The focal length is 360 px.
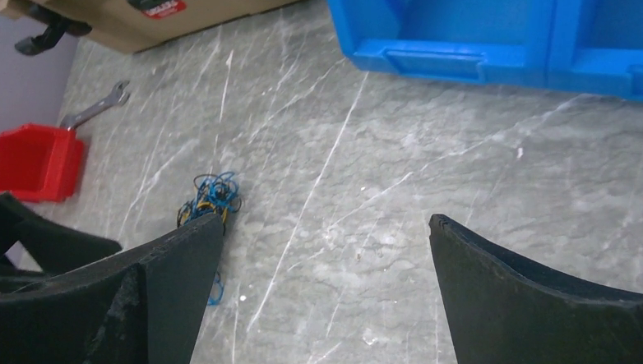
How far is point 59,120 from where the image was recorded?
0.74 metres

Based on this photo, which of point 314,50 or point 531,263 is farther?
point 314,50

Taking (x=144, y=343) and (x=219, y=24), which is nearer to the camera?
(x=144, y=343)

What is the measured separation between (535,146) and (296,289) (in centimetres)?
23.6

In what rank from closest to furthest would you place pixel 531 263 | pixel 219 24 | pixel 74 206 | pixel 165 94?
pixel 531 263 < pixel 219 24 < pixel 165 94 < pixel 74 206

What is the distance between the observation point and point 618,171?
0.718 ft

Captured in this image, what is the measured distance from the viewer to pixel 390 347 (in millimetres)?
279

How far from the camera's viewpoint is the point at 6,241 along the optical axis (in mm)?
362

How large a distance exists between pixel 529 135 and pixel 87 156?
678 millimetres

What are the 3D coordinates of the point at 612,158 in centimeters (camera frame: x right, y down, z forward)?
(19.0, -1.6, 22.2)

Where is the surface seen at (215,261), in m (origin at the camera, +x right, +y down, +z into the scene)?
(-0.042, 0.031, 0.142)

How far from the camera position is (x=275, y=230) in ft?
1.21

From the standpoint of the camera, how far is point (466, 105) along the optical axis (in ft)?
0.93

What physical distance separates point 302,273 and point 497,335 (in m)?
0.27

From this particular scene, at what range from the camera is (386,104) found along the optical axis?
1.062ft

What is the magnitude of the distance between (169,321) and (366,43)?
24.6 centimetres

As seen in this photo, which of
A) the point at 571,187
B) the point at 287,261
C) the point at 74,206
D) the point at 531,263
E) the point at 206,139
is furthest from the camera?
the point at 74,206

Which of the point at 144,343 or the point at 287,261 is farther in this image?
the point at 287,261

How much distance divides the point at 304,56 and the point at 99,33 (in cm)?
34.5

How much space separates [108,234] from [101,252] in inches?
6.62

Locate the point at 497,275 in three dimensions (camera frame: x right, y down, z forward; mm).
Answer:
(42, 22, 83)

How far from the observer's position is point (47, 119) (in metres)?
0.77

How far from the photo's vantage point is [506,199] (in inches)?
9.95
